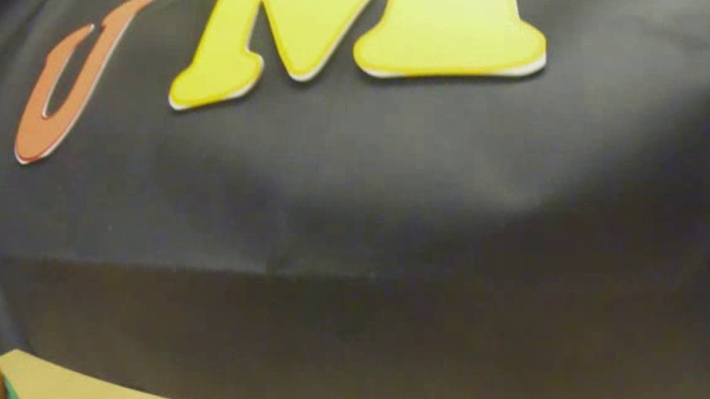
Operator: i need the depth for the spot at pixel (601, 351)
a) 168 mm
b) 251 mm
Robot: b)
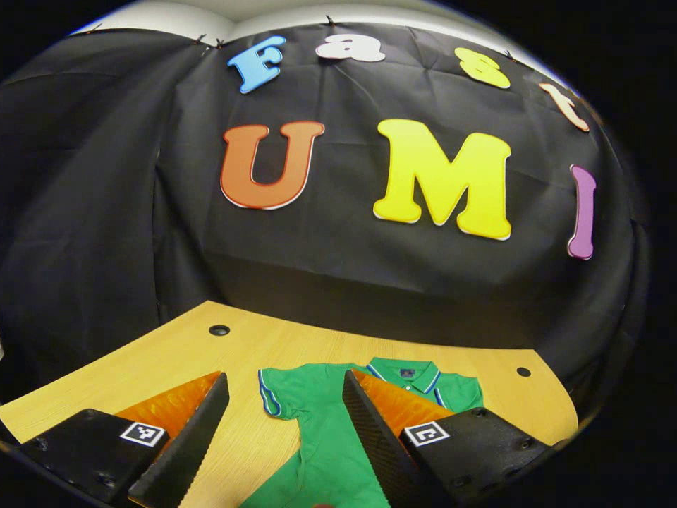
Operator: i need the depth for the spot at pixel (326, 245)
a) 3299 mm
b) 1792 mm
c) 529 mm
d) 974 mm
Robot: c)
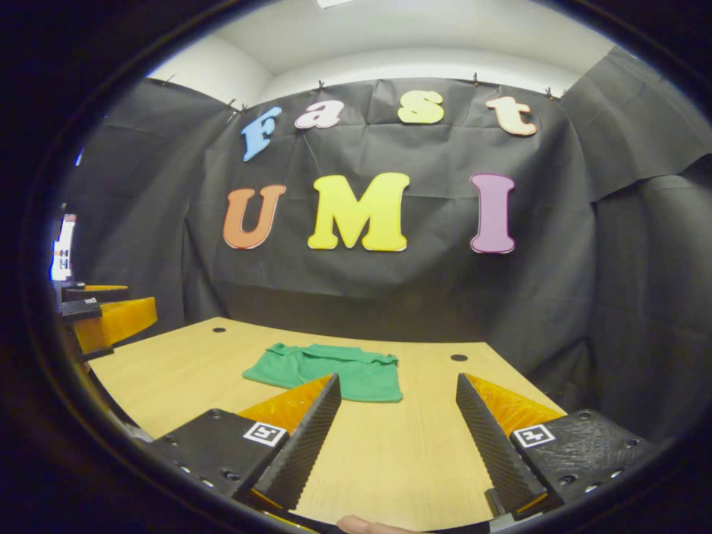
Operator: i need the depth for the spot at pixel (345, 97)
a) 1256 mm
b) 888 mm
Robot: b)
